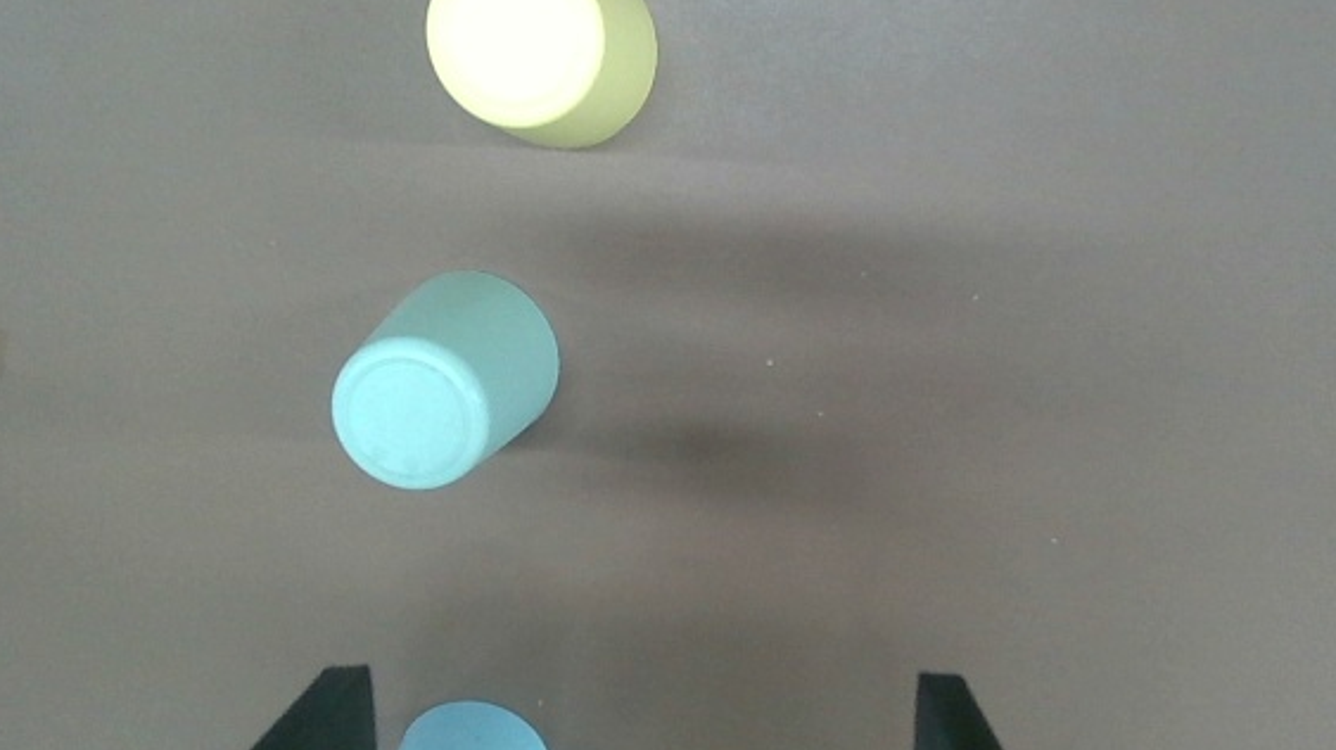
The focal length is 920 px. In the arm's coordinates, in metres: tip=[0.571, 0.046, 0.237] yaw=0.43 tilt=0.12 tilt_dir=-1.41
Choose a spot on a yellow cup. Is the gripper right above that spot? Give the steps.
Yellow cup: at (537, 29)
Spot straight below the gripper: (702, 368)
Offset right in the image ≈ -0.046 m
Offset up in the image ≈ 0.131 m
Image right, in the arm's axes = (cos(yaw), sin(yaw)) = (cos(0.43), sin(0.43)) = (0.909, 0.417)
Image up, in the arm's axes = (-sin(yaw), cos(yaw)) = (-0.417, 0.909)
Move = offset right × image right + offset up × image up = -0.046 × (0.909, 0.417) + 0.131 × (-0.417, 0.909) = (-0.096, 0.100) m
Target = tip + move = (0.571, 0.046) + (-0.096, 0.100) = (0.475, 0.146) m
Length of the move = √((-0.096)² + 0.100²) = 0.139 m
Lined up (within 0.02 m)? 0.139 ≥ 0.02, so no
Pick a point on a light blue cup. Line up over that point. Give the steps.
Light blue cup: at (454, 373)
Spot straight below the gripper: (702, 368)
Offset right in the image ≈ -0.081 m
Offset up in the image ≈ 0.020 m
Image right, in the arm's axes = (cos(yaw), sin(yaw)) = (cos(0.43), sin(0.43)) = (0.909, 0.417)
Image up, in the arm's axes = (-sin(yaw), cos(yaw)) = (-0.417, 0.909)
Move = offset right × image right + offset up × image up = -0.081 × (0.909, 0.417) + 0.020 × (-0.417, 0.909) = (-0.082, -0.016) m
Target = tip + move = (0.571, 0.046) + (-0.082, -0.016) = (0.489, 0.030) m
Length of the move = √((-0.082)² + (-0.016)²) = 0.084 m
Lined up to begin with (within 0.02 m)? 0.084 ≥ 0.02, so no
